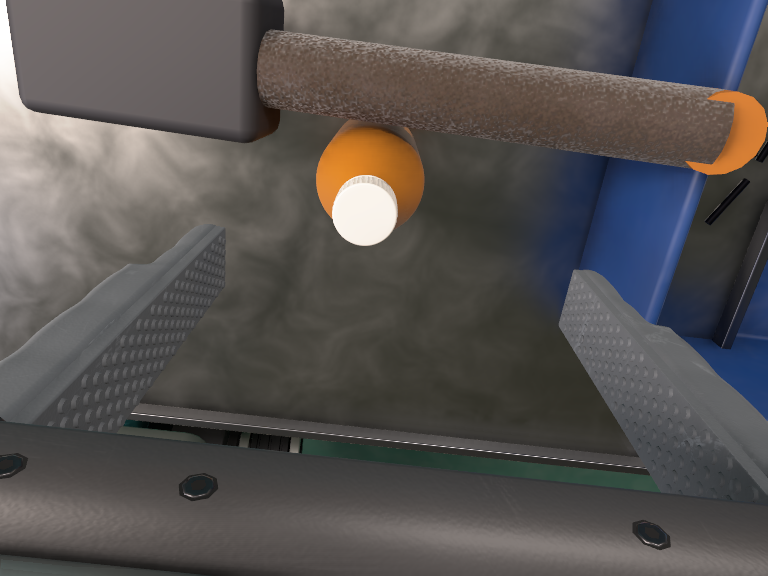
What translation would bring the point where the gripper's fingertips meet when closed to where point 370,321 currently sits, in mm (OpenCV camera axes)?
(-18, 36, 322)

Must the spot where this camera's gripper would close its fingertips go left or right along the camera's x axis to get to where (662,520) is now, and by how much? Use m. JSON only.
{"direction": "right", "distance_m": 0.032}

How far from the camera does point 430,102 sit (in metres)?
0.320

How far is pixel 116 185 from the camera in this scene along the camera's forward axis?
48.3 cm

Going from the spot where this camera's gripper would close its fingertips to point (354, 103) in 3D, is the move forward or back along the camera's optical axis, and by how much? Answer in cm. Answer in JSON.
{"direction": "forward", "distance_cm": 12.0}

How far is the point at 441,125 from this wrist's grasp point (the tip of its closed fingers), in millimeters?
157

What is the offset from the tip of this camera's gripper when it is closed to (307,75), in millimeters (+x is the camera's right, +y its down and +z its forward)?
(-50, -120, 115)

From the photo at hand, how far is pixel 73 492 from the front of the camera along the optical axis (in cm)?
6.6

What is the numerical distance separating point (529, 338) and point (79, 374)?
1.554 ft

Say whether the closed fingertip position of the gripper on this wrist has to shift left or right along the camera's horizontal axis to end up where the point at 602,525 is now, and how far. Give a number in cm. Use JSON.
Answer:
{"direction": "right", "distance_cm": 2.4}

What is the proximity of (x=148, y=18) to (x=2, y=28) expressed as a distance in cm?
20.7

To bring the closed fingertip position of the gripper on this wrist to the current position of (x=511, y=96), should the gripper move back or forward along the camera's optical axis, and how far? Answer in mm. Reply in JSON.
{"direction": "forward", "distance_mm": 105}

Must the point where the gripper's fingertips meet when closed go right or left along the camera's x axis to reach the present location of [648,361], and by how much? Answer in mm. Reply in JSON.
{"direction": "right", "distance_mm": 64}

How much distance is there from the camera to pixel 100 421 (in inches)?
4.68

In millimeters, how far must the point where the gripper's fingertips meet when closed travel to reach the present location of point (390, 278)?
305

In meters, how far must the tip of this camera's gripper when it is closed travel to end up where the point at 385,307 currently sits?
0.317

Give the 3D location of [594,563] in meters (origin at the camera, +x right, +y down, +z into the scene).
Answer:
(0.025, 0.033, 0.066)

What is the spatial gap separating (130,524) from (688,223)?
371 millimetres

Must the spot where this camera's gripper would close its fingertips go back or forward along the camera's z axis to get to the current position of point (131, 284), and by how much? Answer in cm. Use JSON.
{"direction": "back", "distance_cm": 6.3}

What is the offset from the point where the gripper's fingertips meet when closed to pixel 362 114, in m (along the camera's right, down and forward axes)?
(-0.018, -0.101, 0.127)
